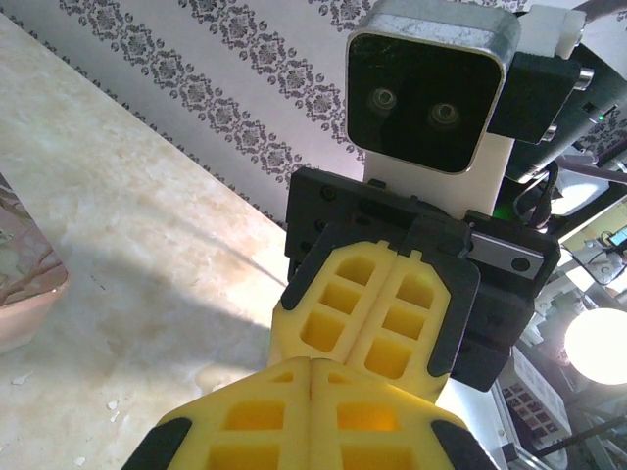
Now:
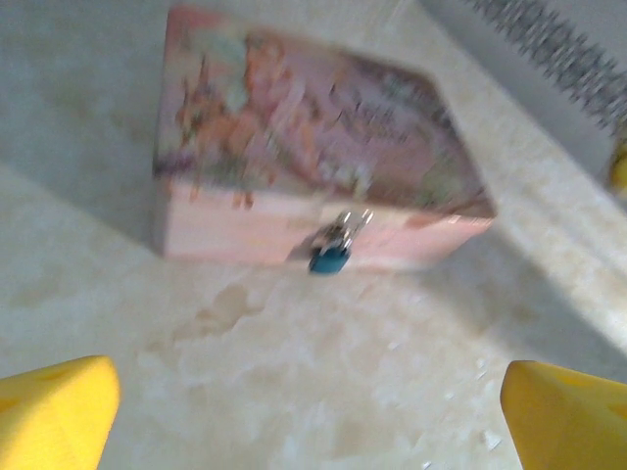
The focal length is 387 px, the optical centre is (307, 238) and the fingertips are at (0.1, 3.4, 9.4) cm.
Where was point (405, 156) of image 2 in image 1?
out of view
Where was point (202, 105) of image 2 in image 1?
out of view
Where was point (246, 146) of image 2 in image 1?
out of view
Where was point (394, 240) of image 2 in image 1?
out of view
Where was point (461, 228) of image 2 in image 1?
[26, 306]
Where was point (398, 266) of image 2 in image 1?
out of view
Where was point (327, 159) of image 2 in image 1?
out of view
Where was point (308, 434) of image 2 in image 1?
out of view
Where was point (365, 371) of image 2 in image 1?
out of view
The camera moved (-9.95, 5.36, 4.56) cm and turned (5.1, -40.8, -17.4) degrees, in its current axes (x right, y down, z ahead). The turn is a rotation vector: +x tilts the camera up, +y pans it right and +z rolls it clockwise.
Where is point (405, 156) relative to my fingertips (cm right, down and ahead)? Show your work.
Same point in image 1: out of view, so can't triangulate
Depth by eye ≈ 28.6 cm
Right of the camera = (x − centre x) × depth ÷ focal length = (405 − 307) × 28.6 ÷ 387 = 7.2 cm
Down from the camera = (y − centre y) × depth ÷ focal length = (156 − 238) × 28.6 ÷ 387 = -6.1 cm
From the fingertips = (right, down, depth) − fingertips = (7.2, -6.1, 28.6) − (0.1, 3.4, 9.4) = (7.1, -9.5, 19.2) cm
Would the fingertips close on that exact spot? no
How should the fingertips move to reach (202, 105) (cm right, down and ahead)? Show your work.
Same point in image 1: out of view, so can't triangulate
Depth by eye ≈ 23.7 cm
Right of the camera = (x − centre x) × depth ÷ focal length = (202 − 307) × 23.7 ÷ 387 = -6.4 cm
Down from the camera = (y − centre y) × depth ÷ focal length = (105 − 238) × 23.7 ÷ 387 = -8.1 cm
From the fingertips = (right, down, depth) − fingertips = (-6.4, -8.1, 23.7) − (0.1, 3.4, 9.4) = (-6.5, -11.5, 14.3) cm
Would the fingertips close on that exact spot? no
